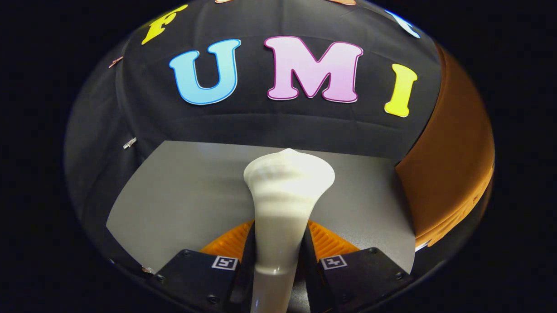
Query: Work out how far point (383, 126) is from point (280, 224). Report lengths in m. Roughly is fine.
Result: 0.66
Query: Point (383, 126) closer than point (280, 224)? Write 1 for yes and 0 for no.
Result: 0
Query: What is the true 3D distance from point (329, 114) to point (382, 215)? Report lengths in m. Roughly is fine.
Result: 0.50
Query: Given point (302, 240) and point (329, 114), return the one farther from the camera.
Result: point (329, 114)
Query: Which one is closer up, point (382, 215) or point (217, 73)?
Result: point (382, 215)
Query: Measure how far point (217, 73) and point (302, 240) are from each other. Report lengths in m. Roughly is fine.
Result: 0.65
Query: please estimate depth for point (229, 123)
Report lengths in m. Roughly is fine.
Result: 0.63
